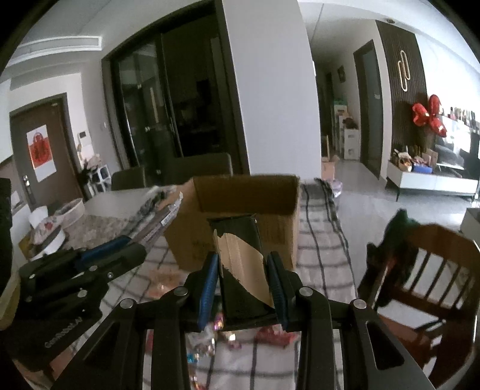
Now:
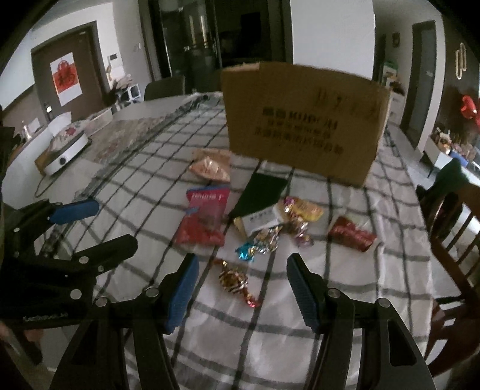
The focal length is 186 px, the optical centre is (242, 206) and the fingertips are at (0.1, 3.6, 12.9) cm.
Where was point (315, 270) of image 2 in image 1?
[244, 364]
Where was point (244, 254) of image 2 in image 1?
[191, 359]
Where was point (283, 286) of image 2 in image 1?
[221, 377]
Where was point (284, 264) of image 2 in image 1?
[221, 363]
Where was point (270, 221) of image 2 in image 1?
[205, 337]
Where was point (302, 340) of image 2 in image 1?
out of view
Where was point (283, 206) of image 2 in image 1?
[213, 325]
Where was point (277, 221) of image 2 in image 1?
[210, 336]
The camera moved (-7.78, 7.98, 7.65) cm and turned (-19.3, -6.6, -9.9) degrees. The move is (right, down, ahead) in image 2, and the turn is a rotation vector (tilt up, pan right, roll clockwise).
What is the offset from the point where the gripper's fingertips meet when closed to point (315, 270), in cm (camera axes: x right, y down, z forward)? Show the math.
In image 1: (244, 364)
Lens distortion: too large to triangulate
Estimated depth ~ 16.9 cm
Right of the camera ~ 7.3 cm
Down from the camera ~ 6.4 cm
From the fingertips = (right, down, depth) - fingertips = (7.3, 6.4, 16.9) - (0.1, 3.6, 12.9) = (7.2, 2.8, 4.0) cm
Between the fingers? no
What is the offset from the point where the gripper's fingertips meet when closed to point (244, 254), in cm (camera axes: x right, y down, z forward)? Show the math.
In image 1: (191, 359)
Lens distortion: too large to triangulate
Estimated depth ~ 17.5 cm
Right of the camera = (x - centre x) * depth / focal length = (244 - 242) * 17.5 / 186 = 0.2 cm
Down from the camera = (y - centre y) * depth / focal length = (254 - 206) * 17.5 / 186 = 4.5 cm
From the fingertips = (right, down, depth) - fingertips = (0.2, 4.5, 17.5) - (0.1, 3.6, 12.9) = (0.1, 0.9, 4.6) cm
Between the fingers? no
